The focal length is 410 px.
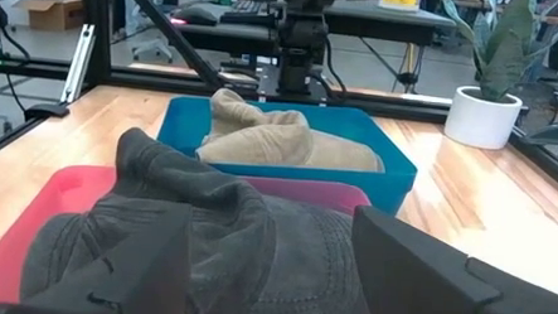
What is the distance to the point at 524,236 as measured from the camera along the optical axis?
0.453 m

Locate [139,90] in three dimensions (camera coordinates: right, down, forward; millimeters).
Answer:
(-260, -124, 734)

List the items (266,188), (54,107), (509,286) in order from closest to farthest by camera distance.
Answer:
(509,286), (266,188), (54,107)

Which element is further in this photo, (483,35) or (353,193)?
(483,35)

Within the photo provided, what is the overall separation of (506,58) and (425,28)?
0.466 metres

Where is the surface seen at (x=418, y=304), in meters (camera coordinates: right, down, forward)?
(0.026, 0.027, 0.079)

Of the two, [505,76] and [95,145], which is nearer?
[95,145]

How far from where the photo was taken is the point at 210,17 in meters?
1.099

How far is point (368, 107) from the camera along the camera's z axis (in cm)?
76.5

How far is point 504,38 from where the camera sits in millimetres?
602

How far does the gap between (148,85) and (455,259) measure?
74.1cm

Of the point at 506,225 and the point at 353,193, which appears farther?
the point at 506,225

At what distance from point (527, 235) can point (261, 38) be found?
778 mm

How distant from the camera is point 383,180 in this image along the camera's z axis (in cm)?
39.2

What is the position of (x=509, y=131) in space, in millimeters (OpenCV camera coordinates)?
(360, -40, 676)

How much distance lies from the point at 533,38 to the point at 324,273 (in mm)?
522

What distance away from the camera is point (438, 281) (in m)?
0.072

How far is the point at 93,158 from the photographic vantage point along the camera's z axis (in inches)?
18.97

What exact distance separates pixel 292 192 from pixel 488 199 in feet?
0.967

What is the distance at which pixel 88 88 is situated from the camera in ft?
2.328

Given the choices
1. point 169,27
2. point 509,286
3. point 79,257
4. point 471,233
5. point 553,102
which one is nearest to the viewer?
point 509,286

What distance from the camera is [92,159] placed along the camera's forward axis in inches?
18.95

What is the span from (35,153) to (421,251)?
1.677ft
